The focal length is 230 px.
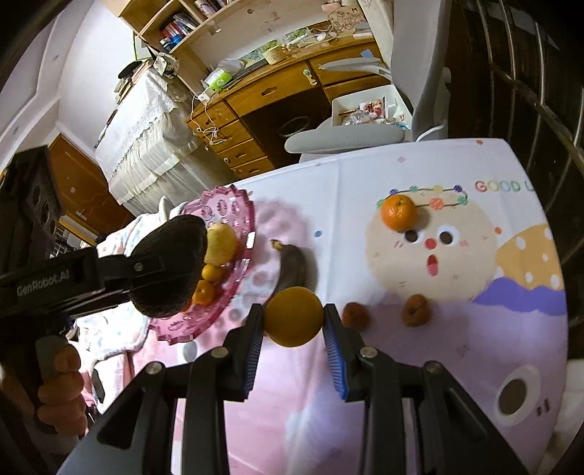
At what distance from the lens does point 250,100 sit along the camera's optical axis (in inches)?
37.27

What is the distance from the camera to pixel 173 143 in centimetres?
117.6

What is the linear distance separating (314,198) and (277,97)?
2.909 feet

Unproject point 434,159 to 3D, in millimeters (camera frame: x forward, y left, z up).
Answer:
(272, -218, 143)

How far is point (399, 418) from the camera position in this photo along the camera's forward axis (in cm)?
4.5

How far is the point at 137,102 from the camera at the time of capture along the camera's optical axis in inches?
40.43

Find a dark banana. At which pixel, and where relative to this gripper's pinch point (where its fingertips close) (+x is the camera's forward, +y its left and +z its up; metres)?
(293, 268), offset (0.148, 0.001, 0.016)

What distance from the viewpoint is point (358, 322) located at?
0.213m

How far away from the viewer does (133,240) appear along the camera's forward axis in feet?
3.432

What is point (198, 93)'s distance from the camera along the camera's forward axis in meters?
1.142

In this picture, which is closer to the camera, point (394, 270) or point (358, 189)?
point (394, 270)

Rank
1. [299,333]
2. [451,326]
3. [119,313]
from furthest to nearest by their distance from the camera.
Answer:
[119,313] > [451,326] > [299,333]

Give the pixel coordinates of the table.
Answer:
[346,426]

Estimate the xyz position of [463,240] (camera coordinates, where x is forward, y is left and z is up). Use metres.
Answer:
(0.208, -0.201, 0.013)

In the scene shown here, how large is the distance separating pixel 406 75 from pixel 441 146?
0.320 meters

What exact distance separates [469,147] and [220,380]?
0.420m

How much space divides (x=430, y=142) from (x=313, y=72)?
78.7 cm

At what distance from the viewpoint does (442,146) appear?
0.899 feet

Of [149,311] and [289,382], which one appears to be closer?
[149,311]
